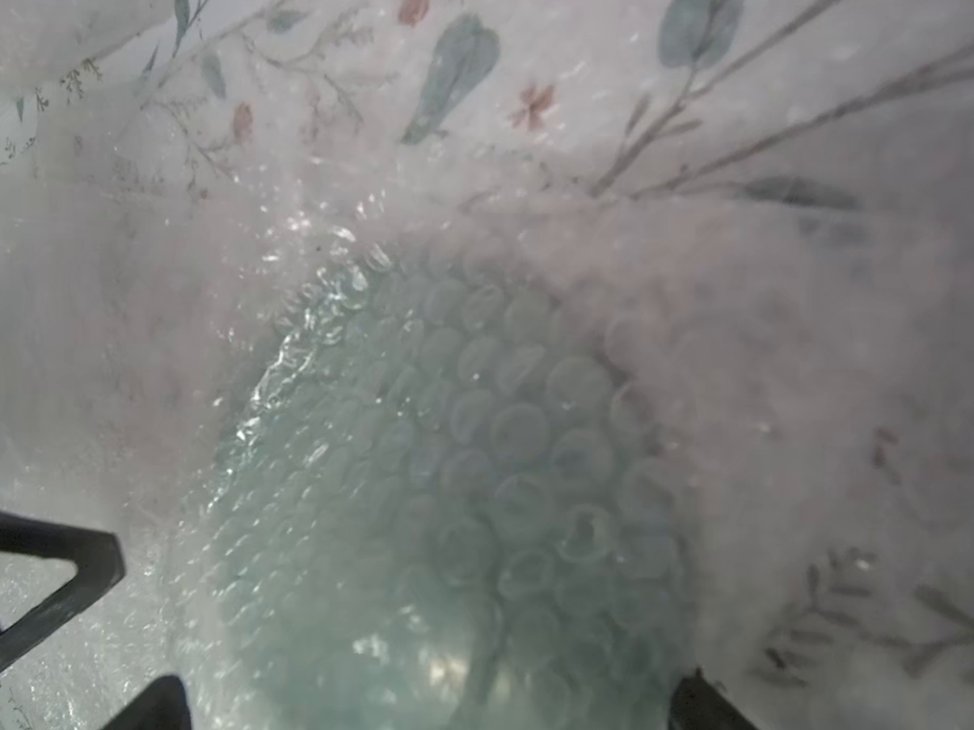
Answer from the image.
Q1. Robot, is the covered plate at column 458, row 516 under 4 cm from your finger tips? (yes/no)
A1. No.

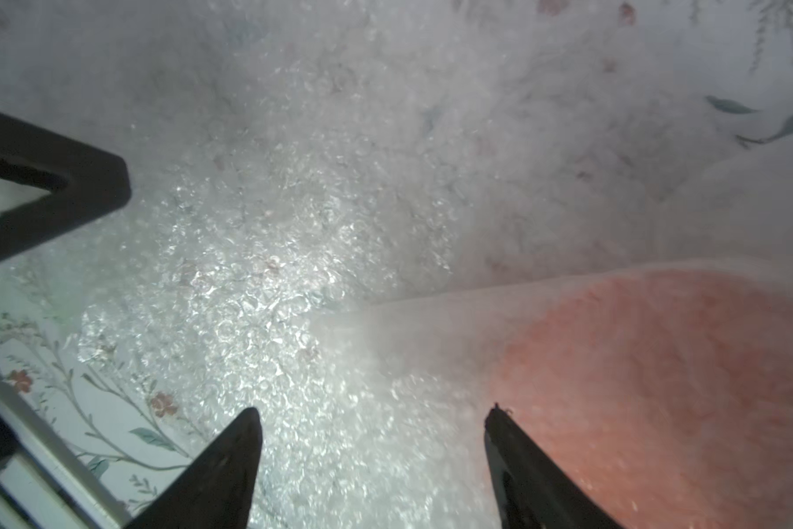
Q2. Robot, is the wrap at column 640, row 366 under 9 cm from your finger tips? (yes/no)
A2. No.

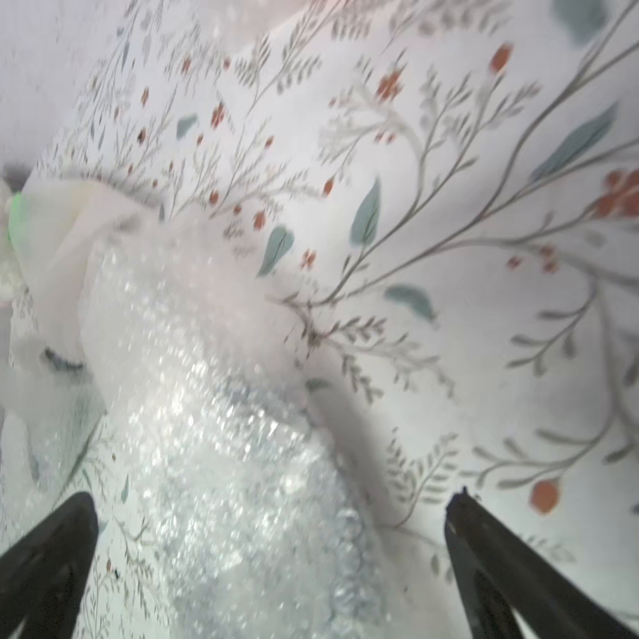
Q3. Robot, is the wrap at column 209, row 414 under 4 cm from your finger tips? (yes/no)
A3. No.

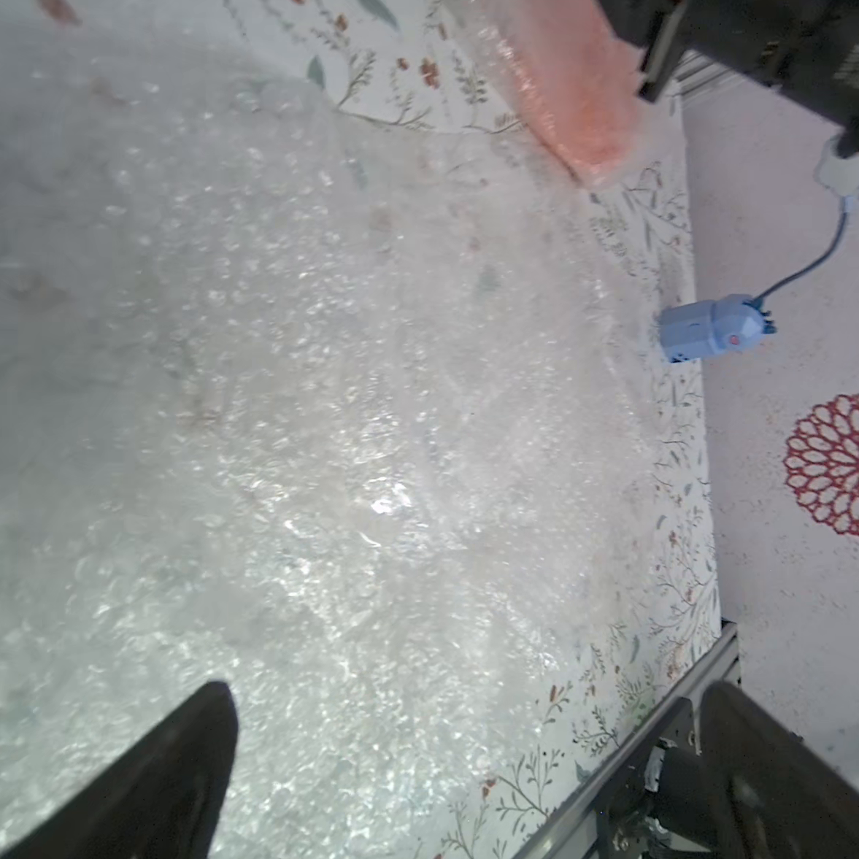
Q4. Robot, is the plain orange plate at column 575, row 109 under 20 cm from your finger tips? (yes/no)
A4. No.

